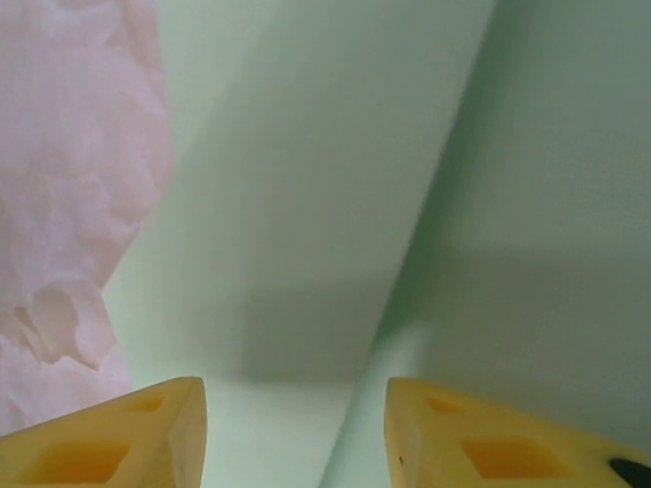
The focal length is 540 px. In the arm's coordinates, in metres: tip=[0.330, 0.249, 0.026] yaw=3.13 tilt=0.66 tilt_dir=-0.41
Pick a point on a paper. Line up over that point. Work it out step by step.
Paper: pixel (252, 285)
Going straight down, the gripper lands at: (344, 364)
Error right in the picture ≈ -0.023 m
Error up in the picture ≈ 0.012 m
Picture right, in the arm's axes = (cos(yaw), sin(yaw)) = (cos(3.13), sin(3.13)) = (-1.000, 0.012)
Picture up, in the arm's axes = (-sin(yaw), cos(yaw)) = (-0.012, -1.000)
Move = error right × picture right + error up × picture up = -0.023 × (-1.000, 0.012) + 0.012 × (-0.012, -1.000) = (0.023, -0.012) m
Target = tip + move = (0.330, 0.249) + (0.023, -0.012) = (0.353, 0.237) m
Distance to move = √(0.023² + (-0.012)²) = 0.026 m
Lined up to begin with (within 0.02 m)? 0.026 ≥ 0.02, so no
